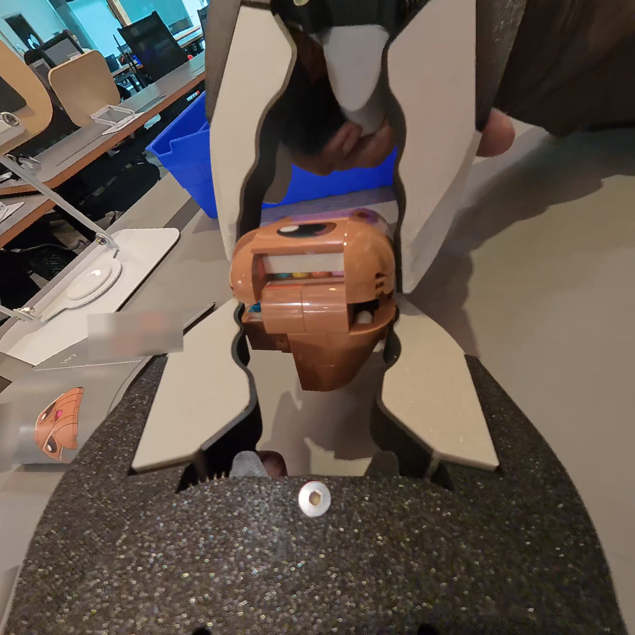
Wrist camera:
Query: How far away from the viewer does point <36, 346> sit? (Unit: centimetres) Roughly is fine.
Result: 31 cm
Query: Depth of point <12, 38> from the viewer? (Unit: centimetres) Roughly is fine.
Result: 418 cm
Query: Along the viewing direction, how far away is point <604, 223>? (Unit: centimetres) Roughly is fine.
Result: 20 cm
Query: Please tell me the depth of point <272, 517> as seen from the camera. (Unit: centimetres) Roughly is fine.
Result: 5 cm
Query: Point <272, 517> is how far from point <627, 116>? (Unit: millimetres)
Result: 312 mm
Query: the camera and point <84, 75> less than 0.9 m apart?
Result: no
